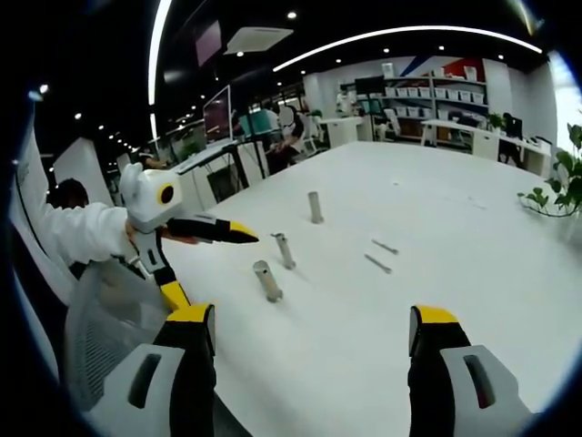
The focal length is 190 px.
Q1. what's the gap in depth from the spot at (382, 86) to the spot at (407, 92)
[inches] No need to be exact.
A1. Approximately 34 inches.

Q2. what's the gap in depth from the spot at (304, 182) to the spot at (361, 103)
[inches] No need to be exact.
A2. Approximately 114 inches.

Q3. what's the gap in depth from the spot at (320, 351) to the spot at (380, 285)
[inches] No need to be exact.
A3. Approximately 2 inches.

